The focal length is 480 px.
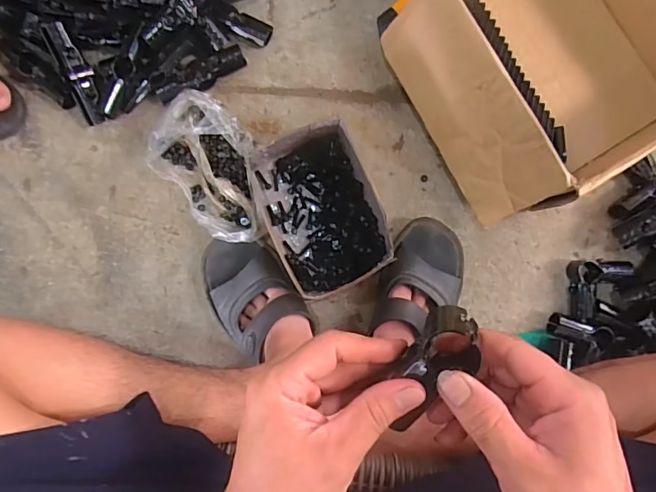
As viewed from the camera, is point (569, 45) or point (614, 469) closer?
point (614, 469)

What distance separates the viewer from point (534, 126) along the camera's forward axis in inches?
22.49

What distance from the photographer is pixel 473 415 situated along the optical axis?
26.6cm

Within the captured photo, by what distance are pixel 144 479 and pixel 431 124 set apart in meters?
0.537

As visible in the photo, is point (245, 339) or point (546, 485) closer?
point (546, 485)

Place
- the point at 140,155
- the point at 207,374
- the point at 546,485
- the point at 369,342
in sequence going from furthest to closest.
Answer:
the point at 140,155 → the point at 207,374 → the point at 369,342 → the point at 546,485

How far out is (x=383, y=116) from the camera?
27.57 inches

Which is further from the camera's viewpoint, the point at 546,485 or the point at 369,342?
the point at 369,342

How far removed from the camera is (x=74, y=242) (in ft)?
2.153

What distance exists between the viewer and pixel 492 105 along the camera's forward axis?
595 millimetres

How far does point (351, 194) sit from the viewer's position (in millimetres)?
661

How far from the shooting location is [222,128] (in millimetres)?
650

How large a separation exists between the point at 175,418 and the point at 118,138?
0.438 meters

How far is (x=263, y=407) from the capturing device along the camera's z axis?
0.270 meters

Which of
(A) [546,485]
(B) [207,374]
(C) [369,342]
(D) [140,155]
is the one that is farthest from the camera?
(D) [140,155]

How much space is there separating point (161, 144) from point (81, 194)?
151 millimetres

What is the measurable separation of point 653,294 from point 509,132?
0.295 m

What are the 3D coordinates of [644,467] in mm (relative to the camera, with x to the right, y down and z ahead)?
(238, 166, 359)

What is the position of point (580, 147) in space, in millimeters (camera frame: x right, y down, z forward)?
(365, -142, 691)

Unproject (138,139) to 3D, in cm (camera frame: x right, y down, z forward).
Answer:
(-27.1, -15.2, 68.2)

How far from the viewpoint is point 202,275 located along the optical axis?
0.647 metres

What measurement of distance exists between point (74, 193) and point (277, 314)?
33.8 cm

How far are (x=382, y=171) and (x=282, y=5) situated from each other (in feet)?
0.949
